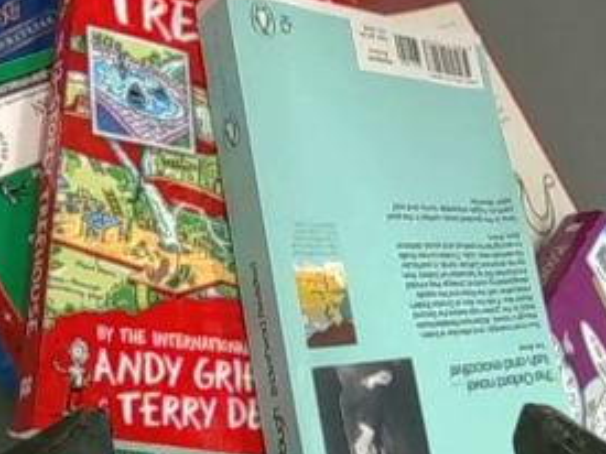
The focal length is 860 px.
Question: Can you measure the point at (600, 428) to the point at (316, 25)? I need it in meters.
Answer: 0.228 meters

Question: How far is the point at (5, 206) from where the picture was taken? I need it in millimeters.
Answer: 268 millimeters

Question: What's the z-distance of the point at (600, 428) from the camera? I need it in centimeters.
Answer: 39.7 centimeters

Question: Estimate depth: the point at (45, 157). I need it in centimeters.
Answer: 27.5 centimeters

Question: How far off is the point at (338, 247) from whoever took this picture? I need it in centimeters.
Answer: 29.7 centimeters

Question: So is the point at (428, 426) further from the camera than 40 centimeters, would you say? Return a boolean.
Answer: false

